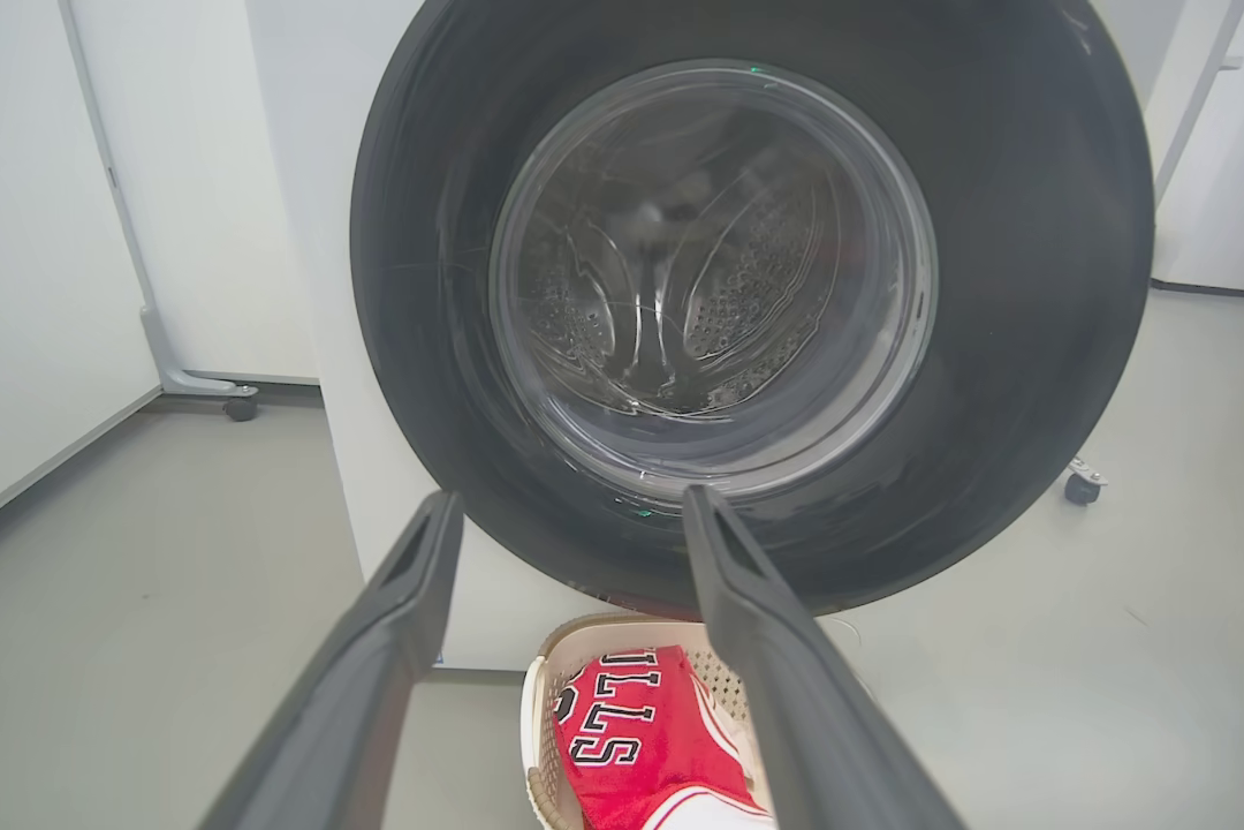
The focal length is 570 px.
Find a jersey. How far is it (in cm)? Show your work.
Position in the image: (649, 753)
Opposite edges: (574, 792), (725, 725)
Apparent span = sqrt((725 - 574)^2 + (792 - 725)^2) = 165 px
Actual span: about 14.4 cm
Distance from the camera = focal length * actual span / apparent span = 570 * 14.4 / 165 = 49.7 cm
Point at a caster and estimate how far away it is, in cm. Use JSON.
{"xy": [239, 407], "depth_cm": 109.4}
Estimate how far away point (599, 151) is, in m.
0.40
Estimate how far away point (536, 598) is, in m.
0.57
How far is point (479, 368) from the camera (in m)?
0.46
